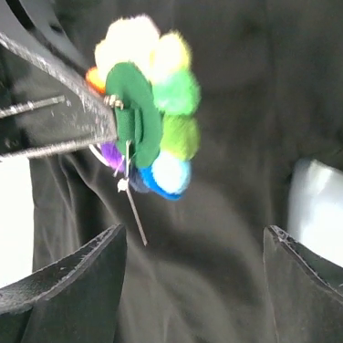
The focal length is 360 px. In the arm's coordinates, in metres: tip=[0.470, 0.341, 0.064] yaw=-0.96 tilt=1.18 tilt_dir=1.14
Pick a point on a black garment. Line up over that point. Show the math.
Black garment: pixel (312, 60)
Where the gripper would land: (263, 225)
Error right in the image ≈ 0.031 m
Error up in the image ≈ 0.072 m
Image right, in the arm's axes = (cos(yaw), sin(yaw)) = (cos(-0.96), sin(-0.96)) = (0.574, -0.819)
Image up, in the arm's axes = (-sin(yaw), cos(yaw)) = (0.819, 0.574)
Move = error right × image right + error up × image up = 0.031 × (0.574, -0.819) + 0.072 × (0.819, 0.574) = (0.077, 0.016) m
New position = tip + move = (0.470, 0.341) + (0.077, 0.016) = (0.547, 0.357) m
Length of the move = √(0.077² + 0.016²) = 0.079 m
Lined up already (within 0.02 m)? 0.079 ≥ 0.02, so no
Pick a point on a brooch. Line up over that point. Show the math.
Brooch: pixel (152, 106)
Where the gripper would land: (263, 225)
Error right in the image ≈ 0.000 m
Error up in the image ≈ 0.049 m
Image right, in the arm's axes = (cos(yaw), sin(yaw)) = (cos(-0.96), sin(-0.96)) = (0.574, -0.819)
Image up, in the arm's axes = (-sin(yaw), cos(yaw)) = (0.819, 0.574)
Move = error right × image right + error up × image up = 0.000 × (0.574, -0.819) + 0.049 × (0.819, 0.574) = (0.040, 0.028) m
New position = tip + move = (0.470, 0.341) + (0.040, 0.028) = (0.510, 0.369) m
Length of the move = √(0.040² + 0.028²) = 0.049 m
Lined up already (within 0.02 m)? 0.049 ≥ 0.02, so no
